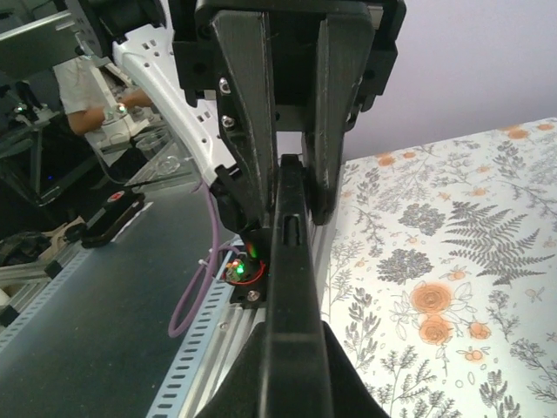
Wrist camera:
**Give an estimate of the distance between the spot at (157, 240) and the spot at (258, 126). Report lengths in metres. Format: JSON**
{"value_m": 0.609}

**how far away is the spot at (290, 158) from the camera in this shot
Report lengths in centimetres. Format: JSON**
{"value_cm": 15.8}

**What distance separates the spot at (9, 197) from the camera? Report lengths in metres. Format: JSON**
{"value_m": 1.674}

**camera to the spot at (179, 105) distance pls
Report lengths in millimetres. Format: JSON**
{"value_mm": 437}

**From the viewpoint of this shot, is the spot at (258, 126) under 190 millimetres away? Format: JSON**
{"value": true}

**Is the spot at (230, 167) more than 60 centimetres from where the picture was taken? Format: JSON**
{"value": false}

